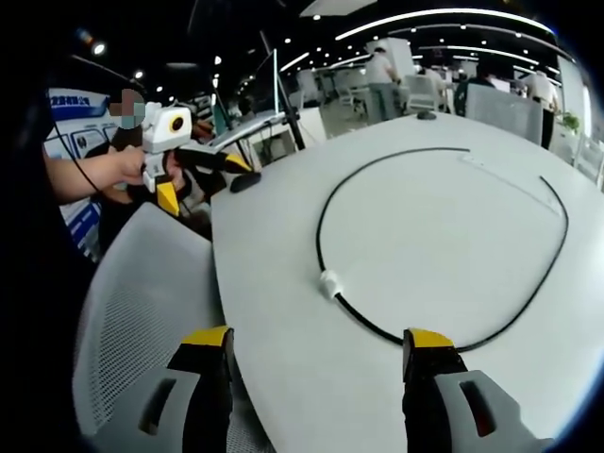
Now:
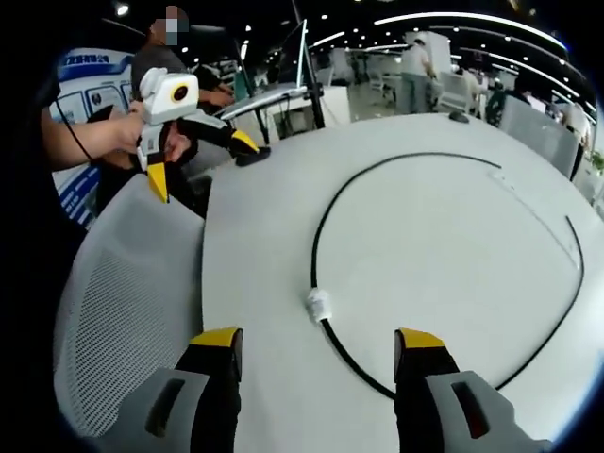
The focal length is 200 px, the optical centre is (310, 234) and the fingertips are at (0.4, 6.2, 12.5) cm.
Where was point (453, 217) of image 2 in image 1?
[432, 199]
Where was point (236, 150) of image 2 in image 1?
[231, 172]
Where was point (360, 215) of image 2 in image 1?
[351, 211]
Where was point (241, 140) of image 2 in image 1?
[234, 162]
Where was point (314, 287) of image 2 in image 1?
[324, 270]
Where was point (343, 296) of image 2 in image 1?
[352, 277]
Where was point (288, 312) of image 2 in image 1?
[304, 296]
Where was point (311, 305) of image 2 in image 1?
[324, 285]
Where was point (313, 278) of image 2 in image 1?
[321, 263]
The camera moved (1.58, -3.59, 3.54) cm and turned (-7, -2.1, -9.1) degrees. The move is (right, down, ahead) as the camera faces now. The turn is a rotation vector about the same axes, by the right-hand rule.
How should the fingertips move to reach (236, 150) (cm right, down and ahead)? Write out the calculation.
Same point in image 1: (231, 172)
Lens distortion: too large to triangulate
Estimated depth ≈ 25.2 cm
Right of the camera ≈ -10.6 cm
Down from the camera ≈ -11.9 cm
Offset = (right, down, depth) − fingertips = (-10.6, -11.9, 25.2) − (0.4, 6.2, 12.5) = (-11.0, -18.1, 12.7) cm
Is that point where the fingertips would close? no
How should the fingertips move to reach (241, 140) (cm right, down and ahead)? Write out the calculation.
Same point in image 1: (234, 162)
Lens distortion: too large to triangulate
Estimated depth ≈ 24.3 cm
Right of the camera ≈ -9.7 cm
Down from the camera ≈ -13.1 cm
Offset = (right, down, depth) − fingertips = (-9.7, -13.1, 24.3) − (0.4, 6.2, 12.5) = (-10.1, -19.3, 11.8) cm
Is that point where the fingertips would close? no
